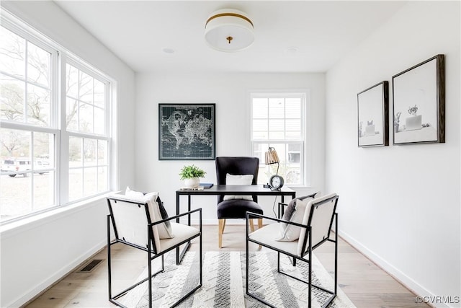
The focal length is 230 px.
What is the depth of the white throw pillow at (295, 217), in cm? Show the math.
Opposite edges: (302, 199), (286, 241)
Physical span: about 33.2 cm
Span in the image = sqrt((302 - 286)^2 + (241 - 199)^2) = 45 px
Depth = focal length * physical span / span in the image = 230 * 33.2 / 45 = 169.7 cm
